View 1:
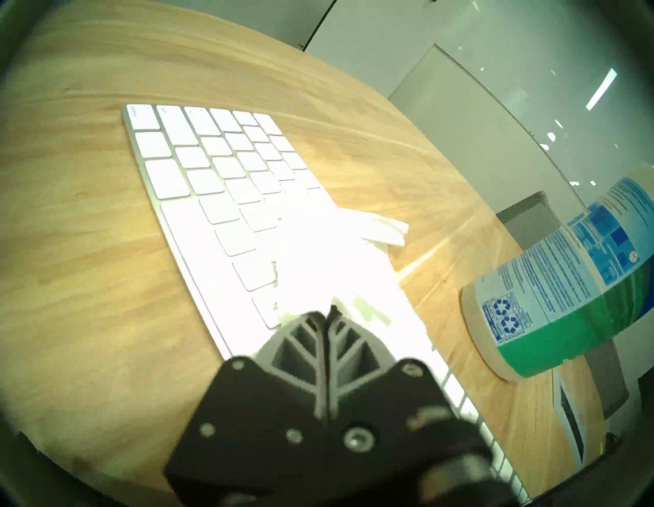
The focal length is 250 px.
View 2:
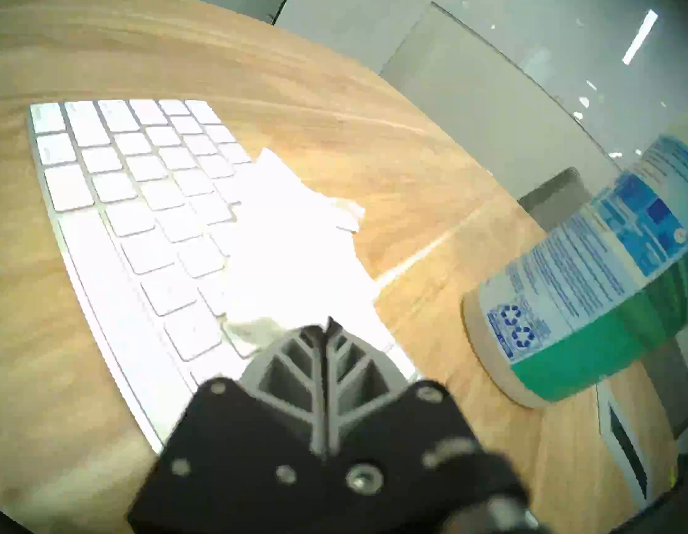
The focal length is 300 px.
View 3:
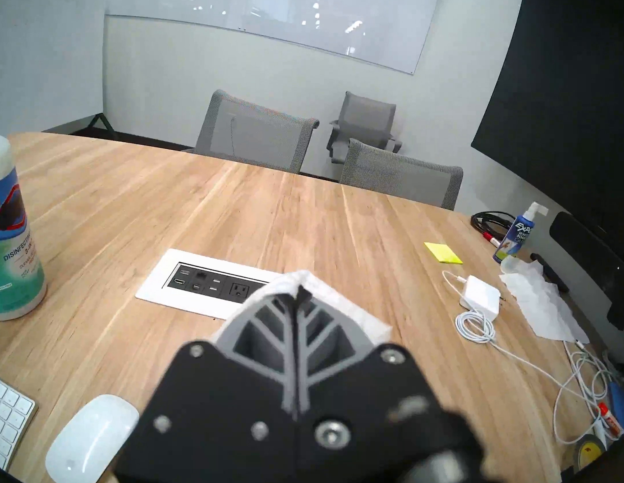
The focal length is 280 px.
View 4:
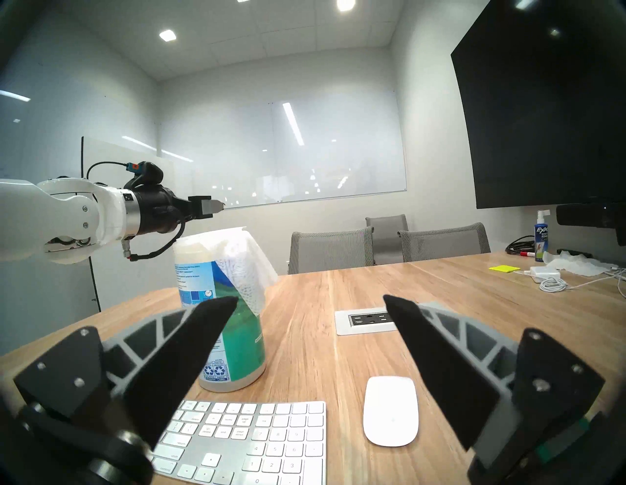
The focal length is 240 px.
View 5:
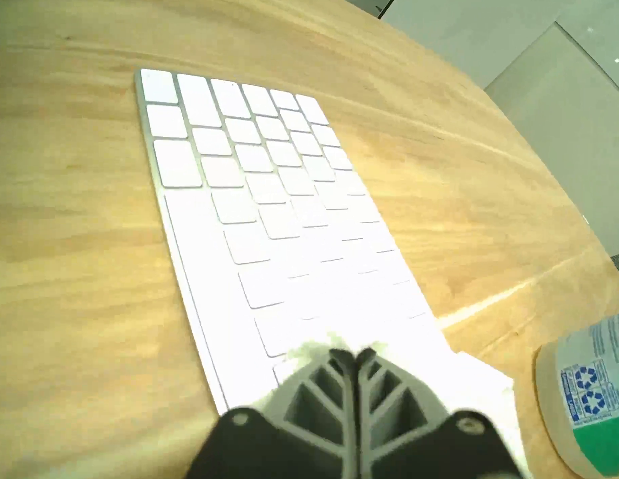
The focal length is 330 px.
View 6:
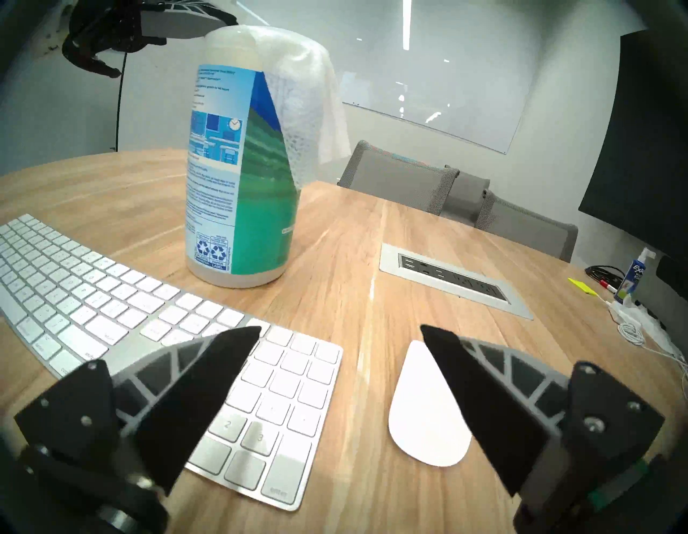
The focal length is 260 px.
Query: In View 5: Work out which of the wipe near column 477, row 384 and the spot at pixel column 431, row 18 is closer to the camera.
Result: wipe near column 477, row 384
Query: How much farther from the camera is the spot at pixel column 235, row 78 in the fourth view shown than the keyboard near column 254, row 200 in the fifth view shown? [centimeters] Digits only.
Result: 259.1
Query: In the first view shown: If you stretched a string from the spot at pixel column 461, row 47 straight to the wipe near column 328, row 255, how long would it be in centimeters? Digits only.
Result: 294.4
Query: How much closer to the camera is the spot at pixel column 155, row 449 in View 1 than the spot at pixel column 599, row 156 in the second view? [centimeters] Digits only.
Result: 179.5
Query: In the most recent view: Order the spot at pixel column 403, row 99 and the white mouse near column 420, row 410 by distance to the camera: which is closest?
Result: white mouse near column 420, row 410
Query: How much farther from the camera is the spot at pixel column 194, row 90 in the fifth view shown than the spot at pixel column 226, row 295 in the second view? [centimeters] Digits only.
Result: 5.3
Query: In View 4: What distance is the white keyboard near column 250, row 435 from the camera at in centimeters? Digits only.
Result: 21.7
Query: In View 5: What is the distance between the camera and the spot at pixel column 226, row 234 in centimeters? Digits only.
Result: 13.4
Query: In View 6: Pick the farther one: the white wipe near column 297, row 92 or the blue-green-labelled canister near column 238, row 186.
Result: blue-green-labelled canister
